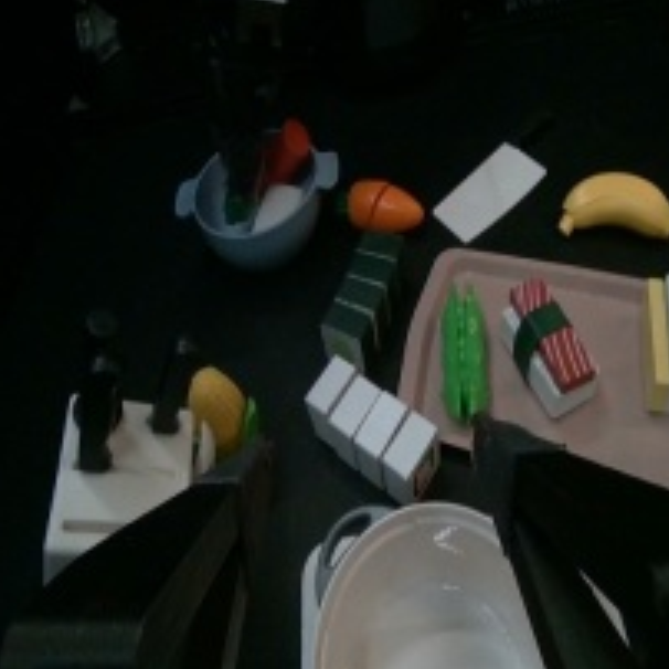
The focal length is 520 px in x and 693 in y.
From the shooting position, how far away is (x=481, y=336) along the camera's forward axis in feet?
1.401

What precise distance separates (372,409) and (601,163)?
13.34 inches

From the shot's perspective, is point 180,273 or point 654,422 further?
point 180,273

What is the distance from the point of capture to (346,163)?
24.22 inches

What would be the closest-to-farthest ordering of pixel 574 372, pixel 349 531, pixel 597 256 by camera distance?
pixel 349 531 < pixel 574 372 < pixel 597 256

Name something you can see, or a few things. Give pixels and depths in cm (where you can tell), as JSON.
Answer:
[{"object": "bowl", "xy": [243, 233]}, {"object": "banana", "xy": [617, 200], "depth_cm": 47.3}, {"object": "pink tray", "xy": [601, 445], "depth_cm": 38.4}, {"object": "white pot", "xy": [428, 654], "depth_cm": 29.1}]

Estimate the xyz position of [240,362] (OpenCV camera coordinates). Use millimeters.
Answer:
(-89, 20, 499)

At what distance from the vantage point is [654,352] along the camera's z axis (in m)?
0.379

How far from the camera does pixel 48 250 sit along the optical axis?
2.113 feet

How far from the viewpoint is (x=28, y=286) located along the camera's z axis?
617 millimetres

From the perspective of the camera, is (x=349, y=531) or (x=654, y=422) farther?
(x=654, y=422)

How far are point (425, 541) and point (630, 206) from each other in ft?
1.100

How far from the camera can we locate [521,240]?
506mm

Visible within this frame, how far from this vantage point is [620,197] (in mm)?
472

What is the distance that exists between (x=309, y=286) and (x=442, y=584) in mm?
287

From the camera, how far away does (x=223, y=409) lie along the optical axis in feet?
1.245

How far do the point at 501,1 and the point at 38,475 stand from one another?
711 mm

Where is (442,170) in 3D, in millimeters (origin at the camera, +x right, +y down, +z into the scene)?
(120, -137, 579)
